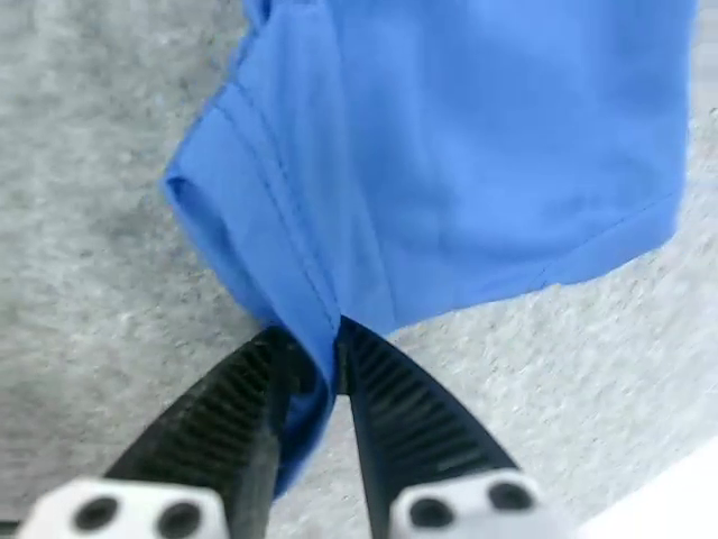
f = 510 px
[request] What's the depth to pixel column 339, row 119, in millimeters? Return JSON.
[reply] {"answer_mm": 137}
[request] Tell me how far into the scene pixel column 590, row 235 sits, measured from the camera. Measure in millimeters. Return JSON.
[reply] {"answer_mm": 207}
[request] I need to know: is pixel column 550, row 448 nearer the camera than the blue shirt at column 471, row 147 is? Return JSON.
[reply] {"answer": false}
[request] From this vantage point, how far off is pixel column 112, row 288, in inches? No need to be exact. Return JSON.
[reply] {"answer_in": 6}
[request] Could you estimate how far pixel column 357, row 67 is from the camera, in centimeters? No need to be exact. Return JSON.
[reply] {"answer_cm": 13}
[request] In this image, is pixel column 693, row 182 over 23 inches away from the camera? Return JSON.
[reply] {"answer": false}
